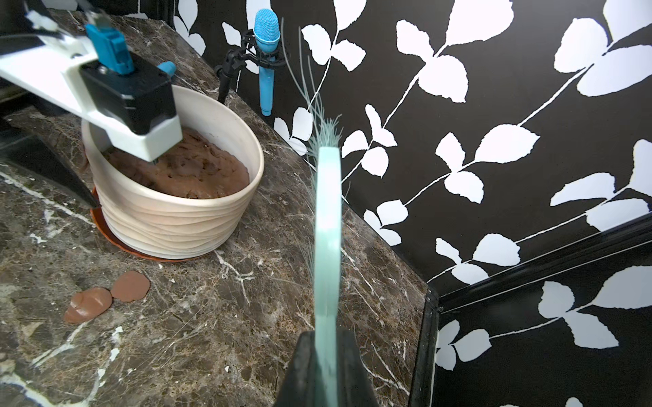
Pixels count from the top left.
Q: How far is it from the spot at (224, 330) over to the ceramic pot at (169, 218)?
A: around 19.3 centimeters
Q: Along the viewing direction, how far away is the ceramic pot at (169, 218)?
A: around 26.3 centimeters
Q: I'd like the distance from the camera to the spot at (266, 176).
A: around 57.8 centimeters
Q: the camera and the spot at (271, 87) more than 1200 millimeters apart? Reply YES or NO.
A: NO
